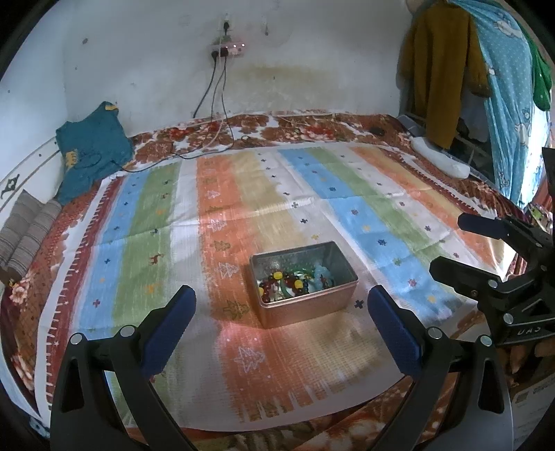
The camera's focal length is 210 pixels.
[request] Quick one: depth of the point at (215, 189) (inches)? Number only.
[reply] 22.2
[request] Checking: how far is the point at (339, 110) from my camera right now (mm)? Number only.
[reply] 1125
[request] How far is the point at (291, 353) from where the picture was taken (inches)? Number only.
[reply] 9.8
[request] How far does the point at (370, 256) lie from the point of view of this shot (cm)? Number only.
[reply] 39.6
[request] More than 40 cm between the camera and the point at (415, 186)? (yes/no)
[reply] yes
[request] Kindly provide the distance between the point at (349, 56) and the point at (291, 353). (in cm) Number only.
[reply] 138.9
